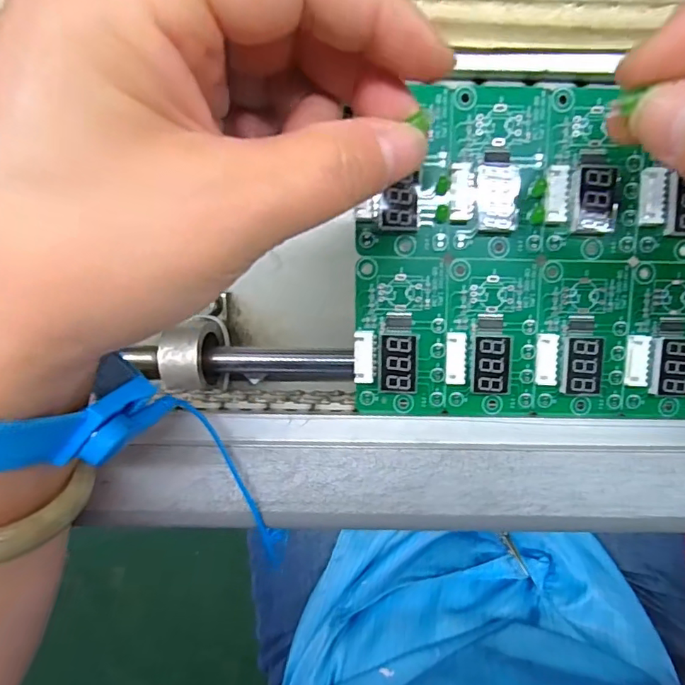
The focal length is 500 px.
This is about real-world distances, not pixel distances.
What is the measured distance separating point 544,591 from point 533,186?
0.860ft

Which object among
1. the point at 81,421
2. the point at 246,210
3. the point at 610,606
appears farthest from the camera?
the point at 610,606

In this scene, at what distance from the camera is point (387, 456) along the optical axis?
0.639 ft

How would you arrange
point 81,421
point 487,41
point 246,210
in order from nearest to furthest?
point 246,210
point 81,421
point 487,41

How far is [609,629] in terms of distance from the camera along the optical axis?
0.292 meters

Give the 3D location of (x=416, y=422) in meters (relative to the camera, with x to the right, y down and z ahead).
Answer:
(0.030, 0.033, 0.199)

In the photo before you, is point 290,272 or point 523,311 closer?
point 523,311

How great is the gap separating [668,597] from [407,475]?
282 mm

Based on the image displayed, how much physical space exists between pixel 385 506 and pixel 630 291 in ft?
0.427

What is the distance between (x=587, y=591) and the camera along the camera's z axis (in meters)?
0.300

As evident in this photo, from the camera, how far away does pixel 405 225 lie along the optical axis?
0.201 metres

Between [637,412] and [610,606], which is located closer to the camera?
[637,412]

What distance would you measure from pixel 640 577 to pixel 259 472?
30.2 cm

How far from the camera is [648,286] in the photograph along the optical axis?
189 mm

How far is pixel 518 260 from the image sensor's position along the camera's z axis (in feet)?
0.641

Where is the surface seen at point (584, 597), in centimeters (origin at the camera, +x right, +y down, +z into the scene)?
(16.0, 17.0, 29.9)

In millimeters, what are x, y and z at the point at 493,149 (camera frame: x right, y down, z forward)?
(58, -72, 195)

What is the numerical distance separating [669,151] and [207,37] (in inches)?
4.17

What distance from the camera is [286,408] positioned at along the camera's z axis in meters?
0.216

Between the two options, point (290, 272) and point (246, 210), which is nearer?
point (246, 210)

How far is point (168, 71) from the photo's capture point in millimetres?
114

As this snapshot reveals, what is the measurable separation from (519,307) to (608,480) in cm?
7.8

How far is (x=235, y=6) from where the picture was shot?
0.115m
